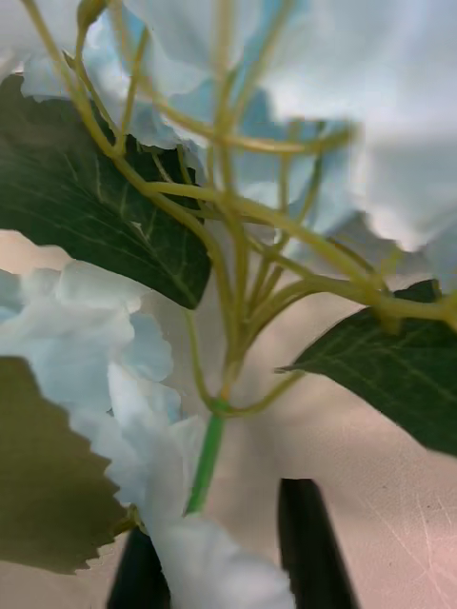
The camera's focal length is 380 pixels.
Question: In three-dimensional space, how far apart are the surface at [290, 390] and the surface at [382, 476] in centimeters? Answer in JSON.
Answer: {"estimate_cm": 3.5}

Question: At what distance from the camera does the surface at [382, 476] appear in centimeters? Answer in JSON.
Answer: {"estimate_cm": 10.4}

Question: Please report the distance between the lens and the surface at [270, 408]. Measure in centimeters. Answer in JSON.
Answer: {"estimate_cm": 11.0}

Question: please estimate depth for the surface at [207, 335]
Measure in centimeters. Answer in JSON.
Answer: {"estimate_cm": 11.2}

